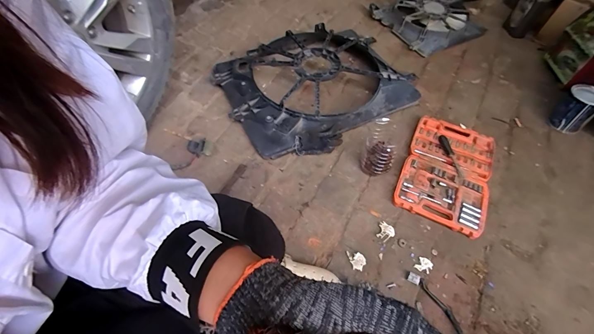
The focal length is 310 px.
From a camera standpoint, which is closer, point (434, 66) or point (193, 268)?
point (193, 268)

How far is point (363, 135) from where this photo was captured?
3.457 feet

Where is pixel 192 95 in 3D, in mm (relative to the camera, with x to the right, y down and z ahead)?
(-389, -266, 1142)

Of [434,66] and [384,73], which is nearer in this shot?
[384,73]

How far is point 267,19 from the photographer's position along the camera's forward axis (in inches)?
56.18

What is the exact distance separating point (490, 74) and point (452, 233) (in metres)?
0.78

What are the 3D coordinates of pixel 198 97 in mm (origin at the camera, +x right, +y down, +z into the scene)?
(-361, -255, 1132)

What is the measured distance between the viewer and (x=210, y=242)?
0.24 m

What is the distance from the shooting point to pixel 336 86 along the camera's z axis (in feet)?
3.87

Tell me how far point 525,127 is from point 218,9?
4.655 ft

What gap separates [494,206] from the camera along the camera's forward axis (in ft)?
2.94

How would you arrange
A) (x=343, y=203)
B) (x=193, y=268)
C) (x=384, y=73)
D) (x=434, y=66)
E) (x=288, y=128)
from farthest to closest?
(x=434, y=66), (x=384, y=73), (x=288, y=128), (x=343, y=203), (x=193, y=268)

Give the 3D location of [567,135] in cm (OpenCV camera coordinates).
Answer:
(91.8, -10.7, 104.4)

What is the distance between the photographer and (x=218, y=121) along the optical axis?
1.07 m

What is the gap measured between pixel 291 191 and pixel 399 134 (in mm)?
425

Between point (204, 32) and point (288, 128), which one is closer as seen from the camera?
point (288, 128)

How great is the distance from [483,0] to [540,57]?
47.7 centimetres

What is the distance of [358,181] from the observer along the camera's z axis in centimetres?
93.3

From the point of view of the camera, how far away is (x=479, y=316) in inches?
28.53

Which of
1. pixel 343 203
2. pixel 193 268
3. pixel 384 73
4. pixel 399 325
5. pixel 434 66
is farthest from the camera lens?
pixel 434 66

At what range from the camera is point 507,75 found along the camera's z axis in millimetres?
1260

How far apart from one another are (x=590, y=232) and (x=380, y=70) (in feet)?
2.63

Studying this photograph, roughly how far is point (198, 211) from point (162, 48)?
0.84 m
